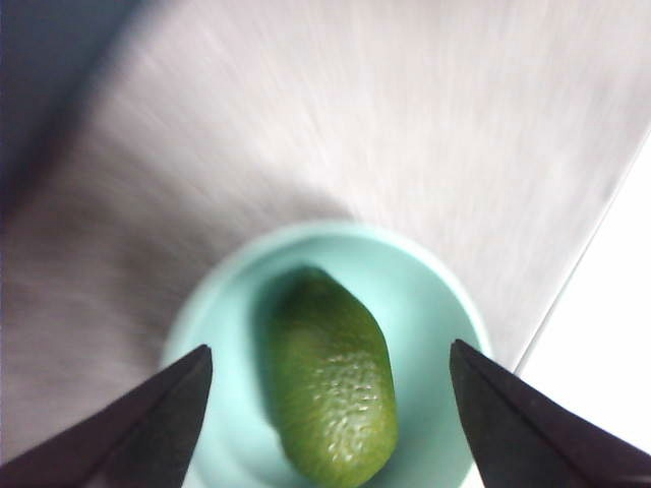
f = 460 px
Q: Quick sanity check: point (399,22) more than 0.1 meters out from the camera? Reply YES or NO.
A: YES
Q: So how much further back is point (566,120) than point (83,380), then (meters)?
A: approx. 0.066 meters
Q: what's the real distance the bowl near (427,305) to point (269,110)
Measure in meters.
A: approx. 0.123 meters
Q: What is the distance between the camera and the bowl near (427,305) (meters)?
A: approx. 0.198 meters
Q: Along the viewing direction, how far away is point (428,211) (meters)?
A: approx. 0.245 meters
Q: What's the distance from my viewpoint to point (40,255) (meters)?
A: approx. 0.202 meters
